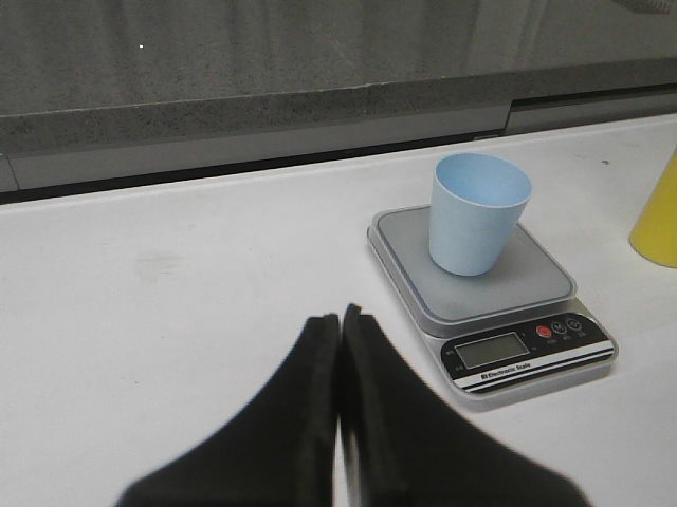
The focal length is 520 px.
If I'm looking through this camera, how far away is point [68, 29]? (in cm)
It's 66.0 cm away.
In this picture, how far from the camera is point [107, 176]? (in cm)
That's 56.2 cm.
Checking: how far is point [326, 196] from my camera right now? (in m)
0.578 m or so.
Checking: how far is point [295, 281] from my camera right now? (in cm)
47.3 cm, roughly.
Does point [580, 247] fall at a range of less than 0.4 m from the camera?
No
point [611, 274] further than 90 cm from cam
No
